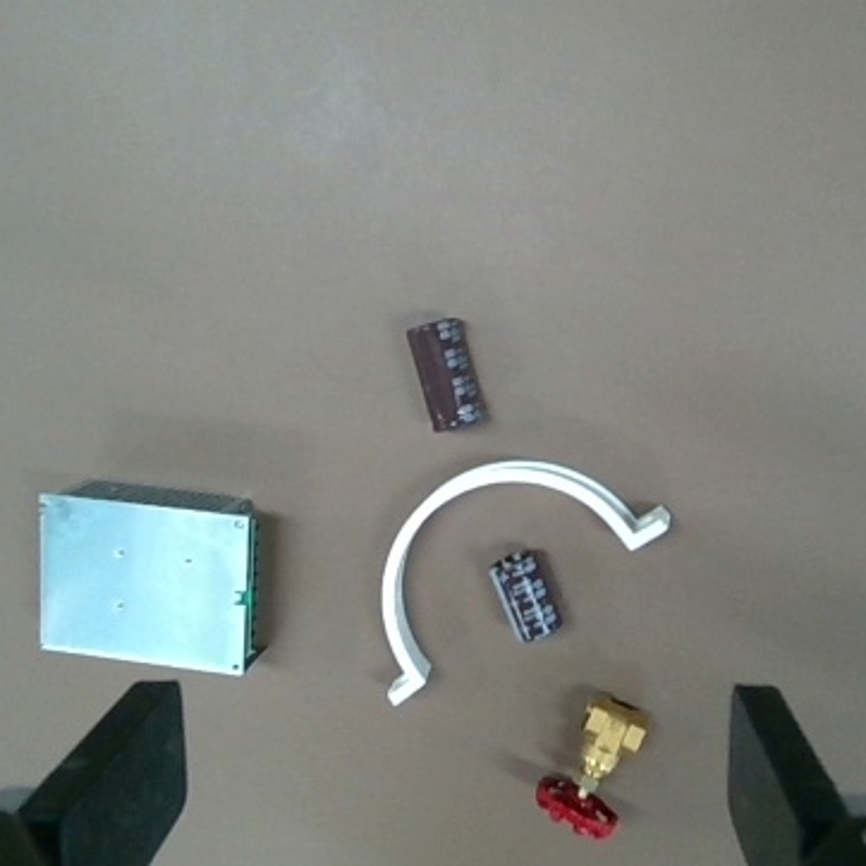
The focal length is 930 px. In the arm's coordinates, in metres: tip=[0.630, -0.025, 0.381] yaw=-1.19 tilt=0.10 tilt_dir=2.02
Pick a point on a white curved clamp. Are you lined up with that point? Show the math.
White curved clamp: pixel (584, 489)
Going straight down, the gripper lands at: (561, 428)
Error right in the picture ≈ 0.014 m
Error up in the picture ≈ -0.032 m
Picture right, in the arm's axes = (cos(yaw), sin(yaw)) = (cos(-1.19), sin(-1.19)) = (0.372, -0.928)
Picture up, in the arm's axes = (-sin(yaw), cos(yaw)) = (0.928, 0.372)
Move = error right · picture right + error up · picture up = 0.014 · (0.372, -0.928) + (-0.032) · (0.928, 0.372) = (-0.024, -0.025) m
Target = tip + move = (0.630, -0.025) + (-0.024, -0.025) = (0.606, -0.050) m
Distance to move = √((-0.024)² + (-0.025)²) = 0.035 m
Lined up (within 0.02 m)? 0.035 ≥ 0.02, so no
